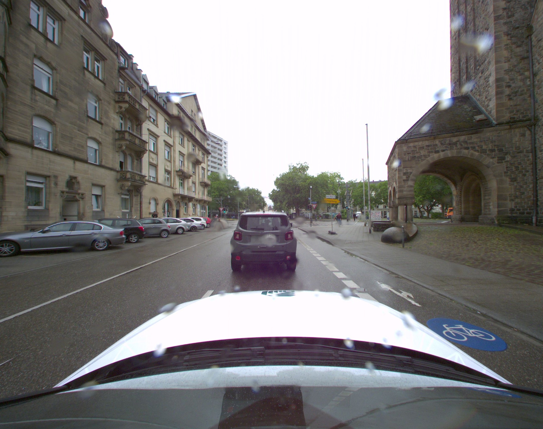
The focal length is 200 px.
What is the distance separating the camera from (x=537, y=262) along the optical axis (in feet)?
18.6

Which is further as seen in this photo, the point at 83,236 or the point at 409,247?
the point at 83,236

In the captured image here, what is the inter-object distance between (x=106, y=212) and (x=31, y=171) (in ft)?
19.7

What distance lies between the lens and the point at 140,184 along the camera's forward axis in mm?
20404

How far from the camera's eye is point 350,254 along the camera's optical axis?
26.8 ft

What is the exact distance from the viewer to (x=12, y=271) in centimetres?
613

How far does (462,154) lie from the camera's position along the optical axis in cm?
1364

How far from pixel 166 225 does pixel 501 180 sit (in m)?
23.2

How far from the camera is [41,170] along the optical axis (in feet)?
41.2

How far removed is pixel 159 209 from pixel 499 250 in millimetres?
29308

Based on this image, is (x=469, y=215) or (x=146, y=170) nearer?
(x=469, y=215)

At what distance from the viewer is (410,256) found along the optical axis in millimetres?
7165

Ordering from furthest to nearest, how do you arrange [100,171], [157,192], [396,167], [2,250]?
[157,192]
[100,171]
[396,167]
[2,250]

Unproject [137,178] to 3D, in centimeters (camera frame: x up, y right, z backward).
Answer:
(342, -1367, -2017)

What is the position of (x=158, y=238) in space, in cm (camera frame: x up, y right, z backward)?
(-186, -862, -1503)

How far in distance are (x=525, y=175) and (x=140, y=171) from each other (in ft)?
103

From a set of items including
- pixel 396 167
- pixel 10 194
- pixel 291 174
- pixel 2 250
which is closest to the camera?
pixel 2 250

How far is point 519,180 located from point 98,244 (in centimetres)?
2390

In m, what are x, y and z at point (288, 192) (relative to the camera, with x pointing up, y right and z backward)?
(7.40, 4.86, -73.36)

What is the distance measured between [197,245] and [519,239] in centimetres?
1477

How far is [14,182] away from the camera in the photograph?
37.1ft

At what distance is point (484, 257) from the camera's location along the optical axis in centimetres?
653
